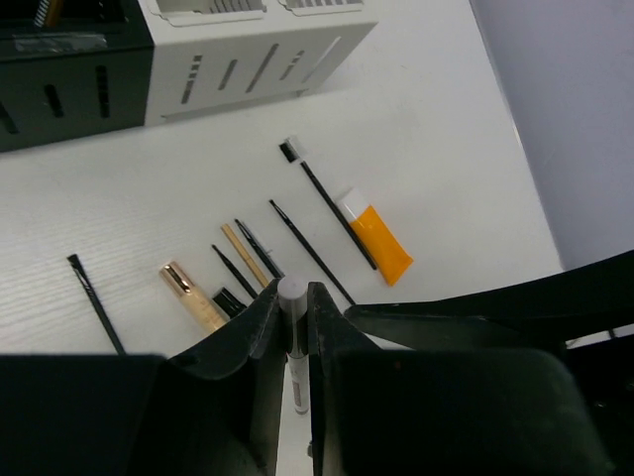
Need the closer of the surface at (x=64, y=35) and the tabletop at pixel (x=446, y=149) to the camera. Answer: The surface at (x=64, y=35).
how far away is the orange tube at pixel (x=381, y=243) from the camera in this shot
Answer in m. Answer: About 0.431 m from the camera.
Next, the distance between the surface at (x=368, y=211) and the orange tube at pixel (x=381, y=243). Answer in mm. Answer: Somewhere around 39 mm.
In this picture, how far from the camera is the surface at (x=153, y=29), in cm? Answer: I'd estimate 23.8 cm.
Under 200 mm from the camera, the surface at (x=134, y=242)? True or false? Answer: false
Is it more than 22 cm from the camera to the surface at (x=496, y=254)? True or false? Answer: true
